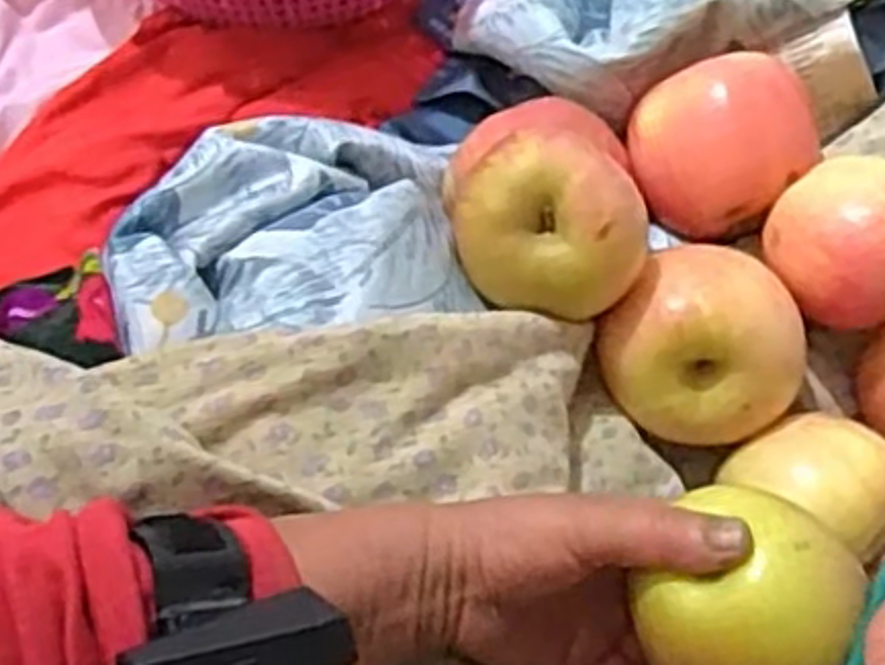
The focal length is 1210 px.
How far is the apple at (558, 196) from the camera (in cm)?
56.0
